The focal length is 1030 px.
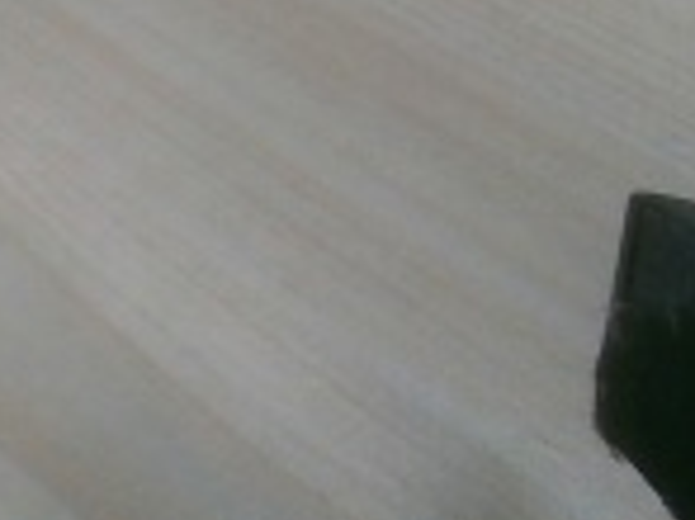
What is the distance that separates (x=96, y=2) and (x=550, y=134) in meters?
0.074

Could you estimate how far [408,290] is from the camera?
0.146 meters

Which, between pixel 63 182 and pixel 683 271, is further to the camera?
pixel 63 182

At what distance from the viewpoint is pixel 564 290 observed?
0.148 m

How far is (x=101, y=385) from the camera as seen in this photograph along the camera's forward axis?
0.446 ft

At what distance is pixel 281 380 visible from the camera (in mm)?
139

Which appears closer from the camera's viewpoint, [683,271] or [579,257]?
[683,271]

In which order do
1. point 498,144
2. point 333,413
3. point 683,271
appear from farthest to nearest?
point 498,144 → point 333,413 → point 683,271

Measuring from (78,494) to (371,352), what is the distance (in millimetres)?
43

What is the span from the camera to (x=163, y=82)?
15.9 centimetres

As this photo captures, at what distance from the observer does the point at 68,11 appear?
0.163 meters

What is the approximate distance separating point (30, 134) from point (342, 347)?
5.7 cm

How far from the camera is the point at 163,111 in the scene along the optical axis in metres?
0.156

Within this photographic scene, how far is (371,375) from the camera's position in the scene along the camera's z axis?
140 millimetres

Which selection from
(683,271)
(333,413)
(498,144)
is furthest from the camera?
(498,144)

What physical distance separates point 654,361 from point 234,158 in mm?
75

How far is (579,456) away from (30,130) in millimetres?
89

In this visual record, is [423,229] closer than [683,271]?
No

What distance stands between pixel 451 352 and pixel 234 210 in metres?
0.036

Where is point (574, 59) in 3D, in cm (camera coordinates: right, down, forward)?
(3.4, -3.1, 16.6)

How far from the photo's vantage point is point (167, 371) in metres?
0.138

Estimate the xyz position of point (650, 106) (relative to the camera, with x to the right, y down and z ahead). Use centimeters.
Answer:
(4.3, -2.3, 16.3)

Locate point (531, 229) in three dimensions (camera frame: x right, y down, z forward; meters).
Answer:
(0.025, -0.005, 0.152)
